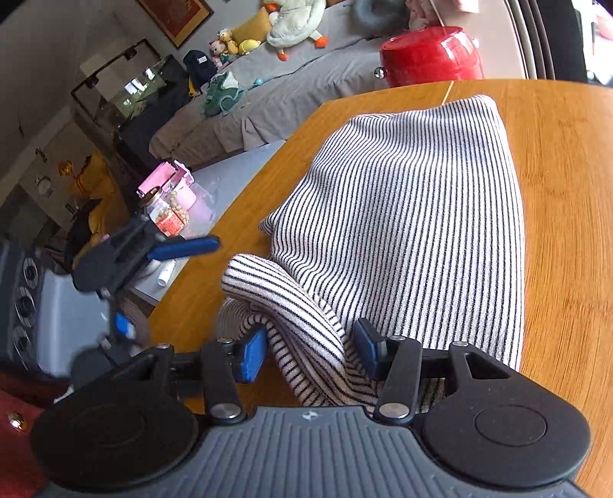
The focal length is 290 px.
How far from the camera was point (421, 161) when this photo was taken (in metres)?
0.208

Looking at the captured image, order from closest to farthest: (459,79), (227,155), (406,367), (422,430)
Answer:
(422,430)
(406,367)
(459,79)
(227,155)

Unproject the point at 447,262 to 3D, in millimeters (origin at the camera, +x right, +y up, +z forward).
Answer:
(79, -2, 152)

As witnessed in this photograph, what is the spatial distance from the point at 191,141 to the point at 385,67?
162.9 centimetres

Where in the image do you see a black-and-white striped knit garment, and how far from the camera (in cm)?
[414,214], 17.8 cm

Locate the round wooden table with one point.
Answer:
(566,191)

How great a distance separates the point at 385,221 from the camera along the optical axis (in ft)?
0.612

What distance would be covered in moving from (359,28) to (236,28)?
1.104m

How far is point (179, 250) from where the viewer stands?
8.30 inches

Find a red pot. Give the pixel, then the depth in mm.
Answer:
[428,57], 465 mm

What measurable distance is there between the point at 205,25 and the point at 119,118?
50.75 inches

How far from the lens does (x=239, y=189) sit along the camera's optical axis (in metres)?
0.759

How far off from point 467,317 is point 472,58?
0.647 metres

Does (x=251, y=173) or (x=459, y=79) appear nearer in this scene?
(x=459, y=79)

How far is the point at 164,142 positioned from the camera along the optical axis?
78.32 inches

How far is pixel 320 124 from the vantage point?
451 mm

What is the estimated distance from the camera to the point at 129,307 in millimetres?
190

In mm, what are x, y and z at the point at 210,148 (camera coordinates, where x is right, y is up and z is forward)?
(-663, 736, 1717)

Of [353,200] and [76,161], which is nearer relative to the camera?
[353,200]

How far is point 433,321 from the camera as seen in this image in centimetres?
14.0
